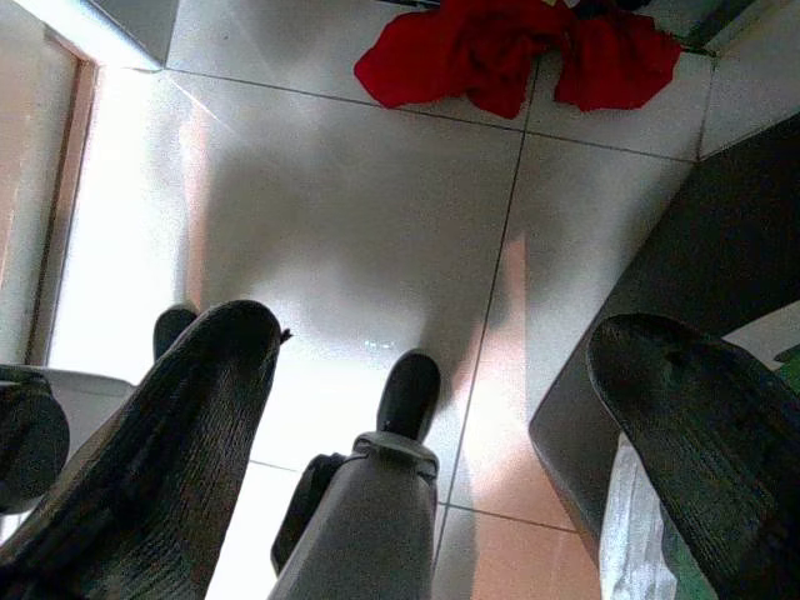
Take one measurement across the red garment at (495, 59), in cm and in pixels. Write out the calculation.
True span ≈ 37.6 cm
Endpoints: (360, 59), (676, 59)
Span in the image = 676 − 360 = 316 px
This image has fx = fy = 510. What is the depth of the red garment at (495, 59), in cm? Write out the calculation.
Distance from the camera = focal length × true span / span in the image = 510 × 37.6 / 316 = 60.7 cm
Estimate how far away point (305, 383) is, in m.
0.655
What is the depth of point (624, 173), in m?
0.619
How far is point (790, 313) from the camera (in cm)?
26.7
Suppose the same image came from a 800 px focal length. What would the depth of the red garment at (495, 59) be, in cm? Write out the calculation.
Distance from the camera = focal length × true span / span in the image = 800 × 37.6 / 316 = 95.2 cm
